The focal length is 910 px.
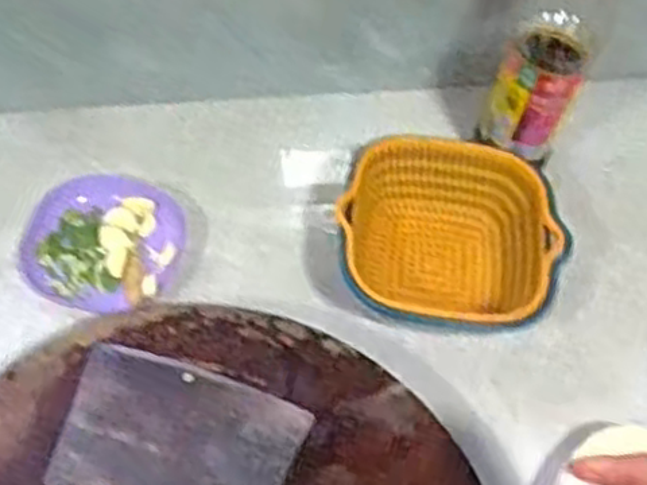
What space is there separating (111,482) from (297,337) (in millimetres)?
176

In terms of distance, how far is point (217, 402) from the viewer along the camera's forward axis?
65.9cm

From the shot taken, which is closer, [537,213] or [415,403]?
[415,403]

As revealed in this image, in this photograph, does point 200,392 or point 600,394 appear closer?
point 200,392

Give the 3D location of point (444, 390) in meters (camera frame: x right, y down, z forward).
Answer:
(0.099, 0.121, 0.745)

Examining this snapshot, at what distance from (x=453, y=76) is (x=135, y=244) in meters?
0.35

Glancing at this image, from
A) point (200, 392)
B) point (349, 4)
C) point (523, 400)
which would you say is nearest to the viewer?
point (200, 392)

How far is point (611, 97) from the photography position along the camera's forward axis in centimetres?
93.5

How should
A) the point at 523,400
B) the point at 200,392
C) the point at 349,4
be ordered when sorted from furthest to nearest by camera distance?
1. the point at 349,4
2. the point at 523,400
3. the point at 200,392

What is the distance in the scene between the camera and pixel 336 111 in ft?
2.93

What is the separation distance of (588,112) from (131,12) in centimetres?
45.7

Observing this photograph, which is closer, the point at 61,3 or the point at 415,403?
the point at 415,403

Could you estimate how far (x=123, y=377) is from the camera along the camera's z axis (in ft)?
2.20

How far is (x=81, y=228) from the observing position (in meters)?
0.79

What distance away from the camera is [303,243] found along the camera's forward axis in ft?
2.67

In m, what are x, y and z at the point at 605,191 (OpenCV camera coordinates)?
(0.269, -0.048, 0.871)

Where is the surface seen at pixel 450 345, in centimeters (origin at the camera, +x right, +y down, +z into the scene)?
(10.7, 8.7, 76.8)

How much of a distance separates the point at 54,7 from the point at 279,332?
0.35m

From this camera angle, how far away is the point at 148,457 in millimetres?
638

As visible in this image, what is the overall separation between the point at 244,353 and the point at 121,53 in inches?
13.05

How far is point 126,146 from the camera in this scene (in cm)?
85.5

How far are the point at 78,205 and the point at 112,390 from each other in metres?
0.20

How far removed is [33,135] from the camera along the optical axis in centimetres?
85.0
